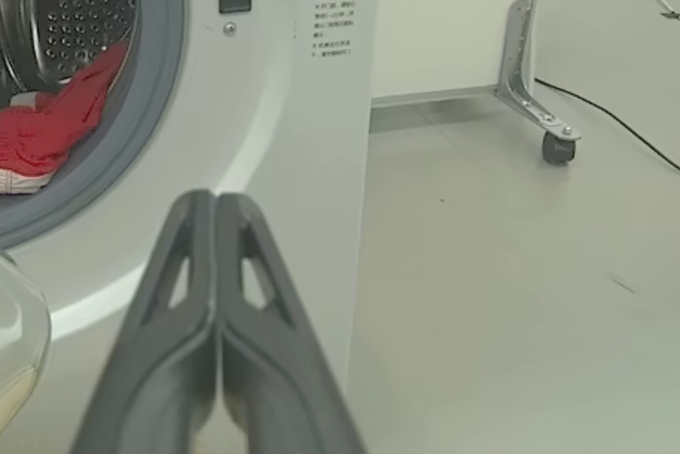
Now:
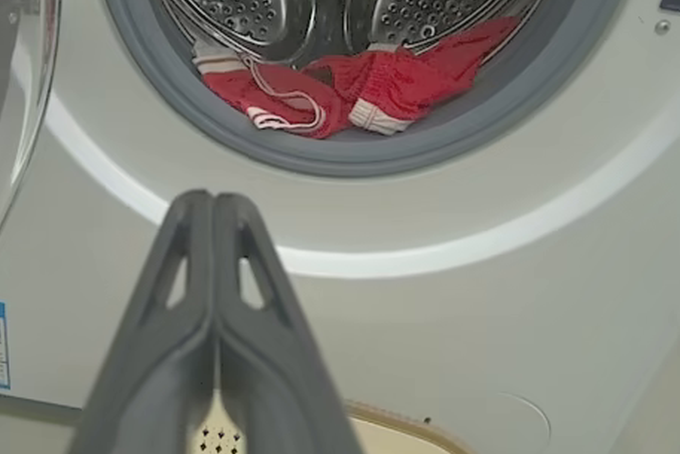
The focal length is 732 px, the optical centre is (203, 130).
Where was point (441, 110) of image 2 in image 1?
[75, 153]
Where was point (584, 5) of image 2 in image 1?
[155, 26]
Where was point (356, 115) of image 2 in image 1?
out of view
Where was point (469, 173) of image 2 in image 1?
[121, 203]
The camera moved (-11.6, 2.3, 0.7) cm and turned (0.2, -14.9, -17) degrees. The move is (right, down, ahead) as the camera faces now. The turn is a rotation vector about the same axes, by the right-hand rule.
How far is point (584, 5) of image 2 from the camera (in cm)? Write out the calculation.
In image 1: (155, 26)
Lens distortion: small
With the camera's turn undone = (155, 26) rotated by (-0.2, 14.9, 17) degrees = (378, 45)
Parallax in x = 378 − 584 = -206 px
Pixels from centre = 378 − 203 = 175 px
Depth = (focal length × move right − pixels from centre × move ahead) ÷ parallax = (732 × (-11.6) − 175 × 0.7) ÷ (-206) = (-8491.2 − 122.5) ÷ (-206) = -8613.7 ÷ (-206) = 41.8 cm
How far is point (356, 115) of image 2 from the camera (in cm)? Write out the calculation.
In image 1: out of view, so can't triangulate
Depth by eye ≈ 47.6 cm
